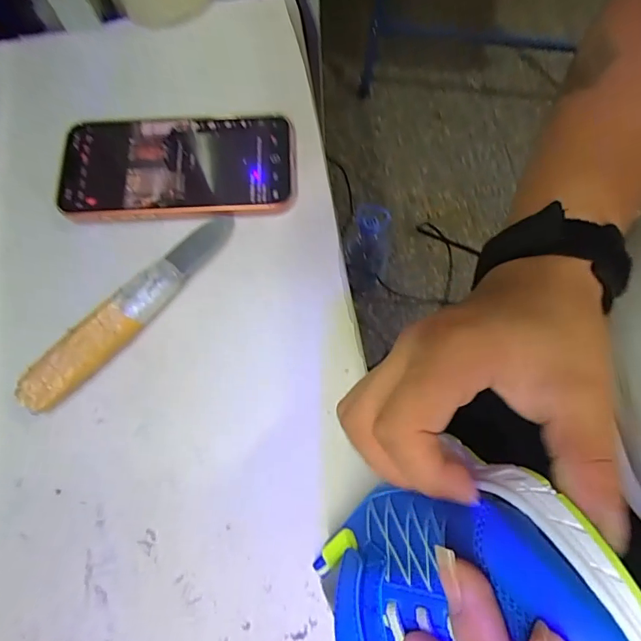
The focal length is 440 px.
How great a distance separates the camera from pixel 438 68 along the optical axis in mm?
1225

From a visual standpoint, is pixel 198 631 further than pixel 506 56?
No

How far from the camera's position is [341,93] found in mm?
1230

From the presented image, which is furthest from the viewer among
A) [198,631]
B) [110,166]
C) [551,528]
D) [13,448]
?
[110,166]

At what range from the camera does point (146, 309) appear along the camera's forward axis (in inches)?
10.91

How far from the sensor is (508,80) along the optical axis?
1.215 meters

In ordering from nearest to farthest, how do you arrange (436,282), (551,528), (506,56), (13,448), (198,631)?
(551,528) → (198,631) → (13,448) → (436,282) → (506,56)

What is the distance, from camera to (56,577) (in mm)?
248

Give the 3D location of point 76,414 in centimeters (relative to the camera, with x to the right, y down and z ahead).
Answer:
(-15.3, 5.9, 27.5)

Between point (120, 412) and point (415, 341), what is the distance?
195 mm

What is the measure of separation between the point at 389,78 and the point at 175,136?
1132 mm

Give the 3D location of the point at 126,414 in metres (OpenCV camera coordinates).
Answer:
(-0.120, 0.058, 0.273)

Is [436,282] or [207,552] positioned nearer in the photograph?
[207,552]

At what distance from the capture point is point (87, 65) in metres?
0.389

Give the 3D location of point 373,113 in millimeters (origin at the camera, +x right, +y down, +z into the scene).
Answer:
(150, -582, 1239)

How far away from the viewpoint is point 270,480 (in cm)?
26.2

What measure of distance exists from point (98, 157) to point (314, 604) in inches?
13.00

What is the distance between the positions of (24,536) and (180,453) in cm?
9.8

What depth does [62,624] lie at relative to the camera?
24.1cm

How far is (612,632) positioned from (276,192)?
27.7cm

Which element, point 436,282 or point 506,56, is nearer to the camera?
point 436,282

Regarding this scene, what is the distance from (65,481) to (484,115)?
1.300 m

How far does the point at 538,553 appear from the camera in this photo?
0.141m
